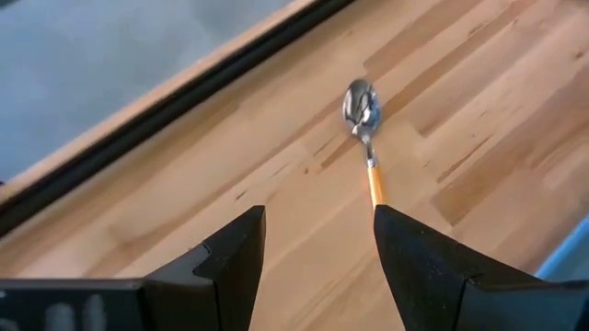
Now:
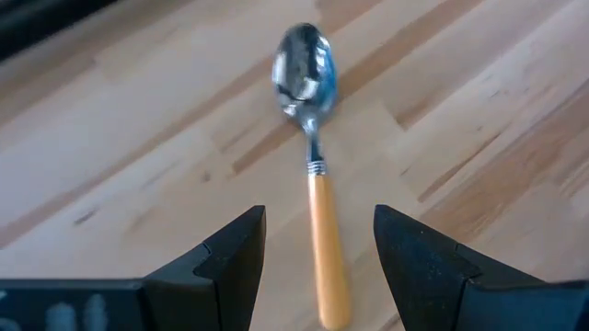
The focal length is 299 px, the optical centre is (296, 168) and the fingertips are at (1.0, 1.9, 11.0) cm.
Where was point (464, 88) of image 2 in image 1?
[461, 111]
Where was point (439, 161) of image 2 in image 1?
[448, 157]
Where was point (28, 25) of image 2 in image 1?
[204, 90]
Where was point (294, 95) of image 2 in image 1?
[356, 121]
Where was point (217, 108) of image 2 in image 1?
[310, 130]
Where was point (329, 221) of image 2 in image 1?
[382, 196]
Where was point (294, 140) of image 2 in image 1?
[357, 147]
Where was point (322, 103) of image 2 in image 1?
[373, 124]
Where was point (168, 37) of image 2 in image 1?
[279, 90]
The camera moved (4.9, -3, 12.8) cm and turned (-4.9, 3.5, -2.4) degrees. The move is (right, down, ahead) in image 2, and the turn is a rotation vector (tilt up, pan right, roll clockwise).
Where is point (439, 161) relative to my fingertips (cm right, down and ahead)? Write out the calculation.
Same point in image 1: (448, 157)
Lens distortion: small
Corrected for the turn = (448, 157) rotated by (4.9, -3.5, 2.4) degrees = (427, 138)
Disparity in y = 138 - 161 = -23 px
Pixels from centre = 138 - 168 = -30 px
Depth = (focal length * move down - pixels from centre * move ahead) / disparity = (299 * (-3) - (-30) * 12.8) / (-23) = (-897 - (-384)) / (-23) = -513 / (-23) = 22.3 cm
Right of the camera = (x - centre x) * depth / focal length = (439 - 296) * 22.3 / 299 = 10.7 cm
Down from the camera = (y - centre y) * depth / focal length = (161 - 168) * 22.3 / 299 = -0.5 cm
From the fingertips = (right, down, depth) - fingertips = (10.7, -0.5, 22.3) - (1.0, 1.9, 11.0) = (9.7, -2.4, 11.3) cm
Is that point where the fingertips would close? no
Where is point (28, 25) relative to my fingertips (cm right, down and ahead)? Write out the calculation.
Same point in image 1: (204, 90)
Lens distortion: small
Corrected for the turn = (204, 90) rotated by (4.9, -3.5, 2.4) degrees = (185, 56)
Disparity in x = 185 - 28 = 157 px
Pixels from centre = 185 - 296 = -111 px
Depth = (focal length * move right - pixels from centre * move ahead) / disparity = (299 * 4.9 - (-111) * 12.8) / 157 = (1465.1 - (-1420.8)) / 157 = 2885.9 / 157 = 18.4 cm
Right of the camera ~ -16.7 cm
Down from the camera ~ -8.9 cm
From the fingertips = (right, down, depth) - fingertips = (-16.7, -8.9, 18.4) - (1.0, 1.9, 11.0) = (-17.7, -10.8, 7.4) cm
Is that point where the fingertips would close? no
